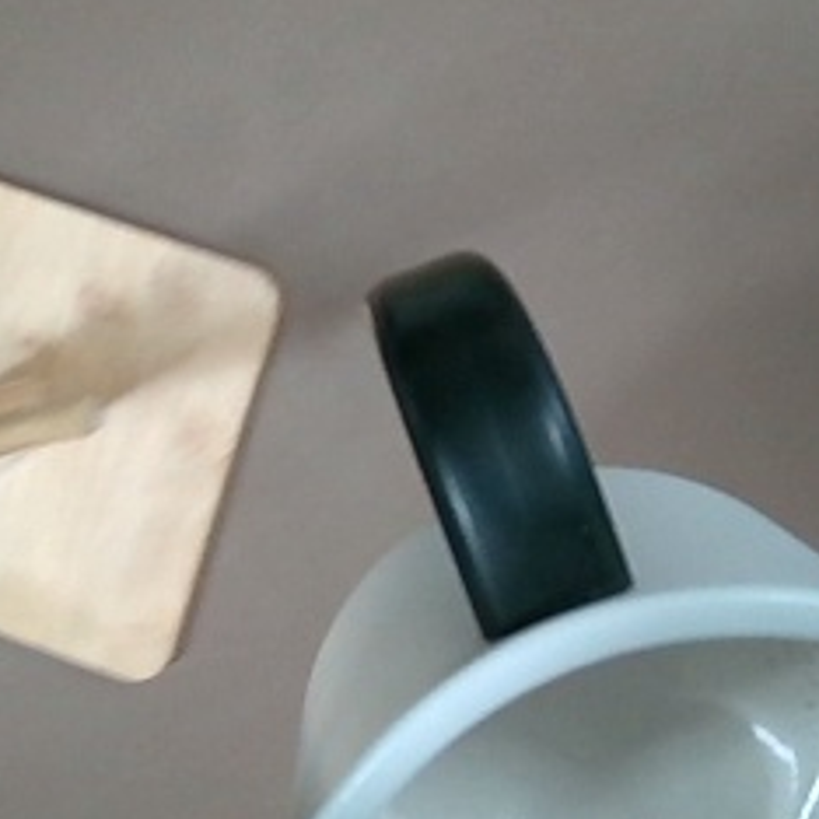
the black loop handle located at (x=481, y=397) span across - 15 mm
the black loop handle located at (x=481, y=397) estimated length - 37 mm
range the cup located at (x=677, y=789) to the black loop handle located at (x=481, y=397) - 106 mm
the cup located at (x=677, y=789) distance from lens - 214 mm
camera depth of the black loop handle located at (x=481, y=397) - 133 mm
